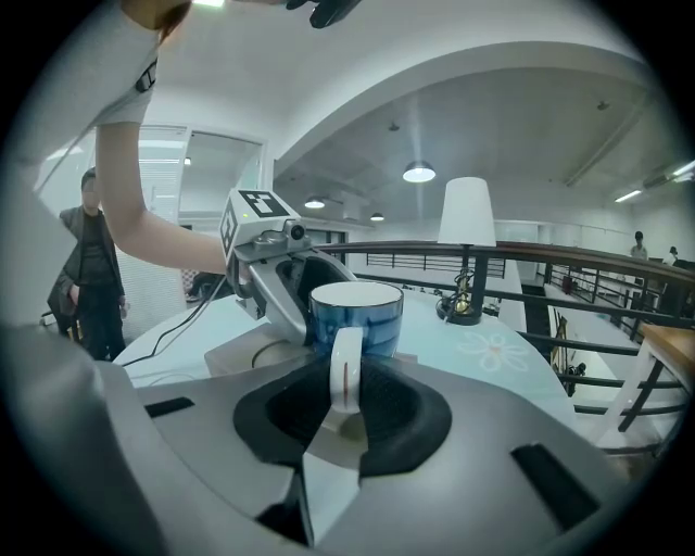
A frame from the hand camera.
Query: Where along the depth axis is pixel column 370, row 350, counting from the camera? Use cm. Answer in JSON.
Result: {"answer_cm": 10.8}
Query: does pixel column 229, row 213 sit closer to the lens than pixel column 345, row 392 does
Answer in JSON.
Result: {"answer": false}
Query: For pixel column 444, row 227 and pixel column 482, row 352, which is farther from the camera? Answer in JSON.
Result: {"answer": "pixel column 444, row 227"}
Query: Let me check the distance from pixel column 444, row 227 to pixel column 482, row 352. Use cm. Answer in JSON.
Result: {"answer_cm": 30.9}
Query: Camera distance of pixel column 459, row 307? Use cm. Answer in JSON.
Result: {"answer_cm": 38.6}
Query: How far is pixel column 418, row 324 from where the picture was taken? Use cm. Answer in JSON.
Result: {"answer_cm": 39.3}
